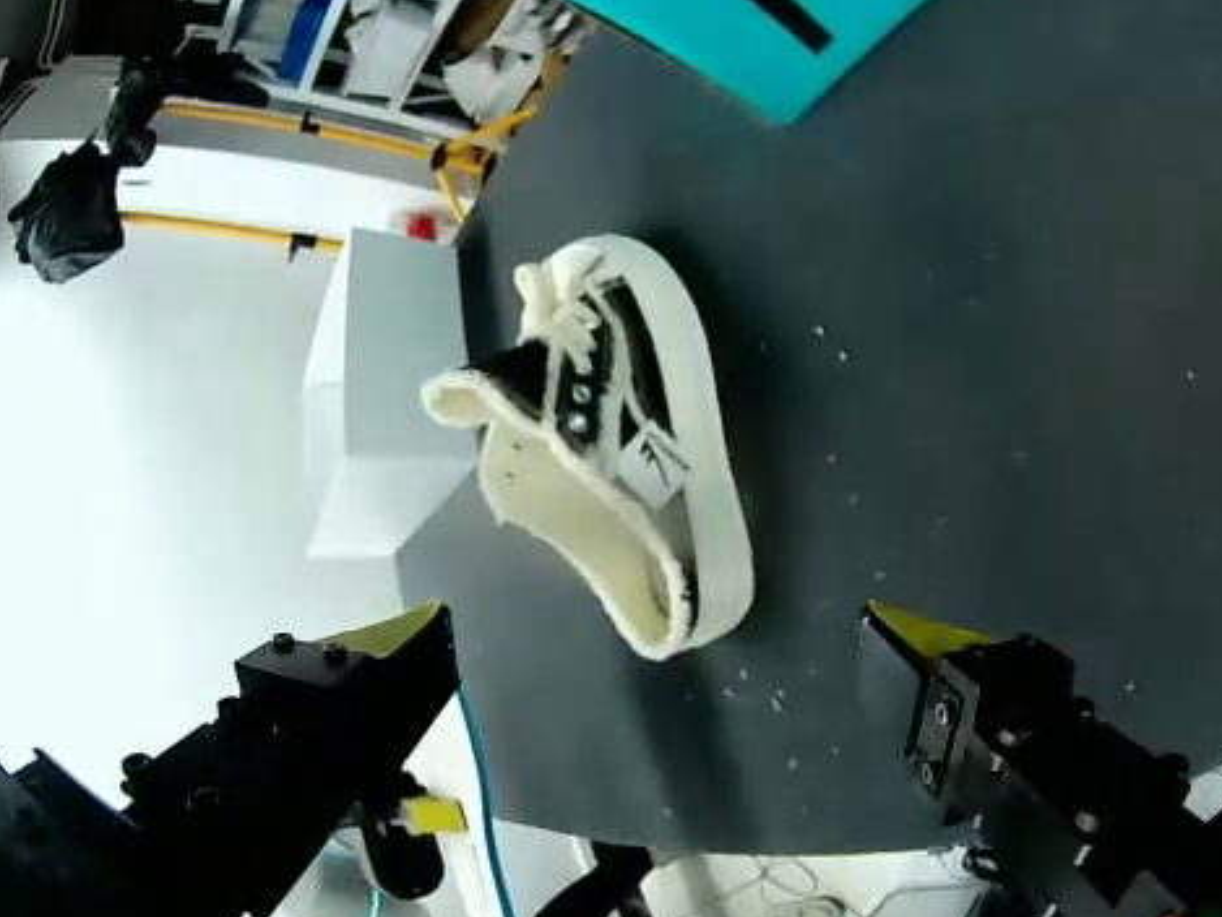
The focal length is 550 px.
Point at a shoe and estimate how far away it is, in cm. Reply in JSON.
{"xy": [608, 433], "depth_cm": 26.5}
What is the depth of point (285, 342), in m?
1.52
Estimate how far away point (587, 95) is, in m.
0.44
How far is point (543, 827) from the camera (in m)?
0.44
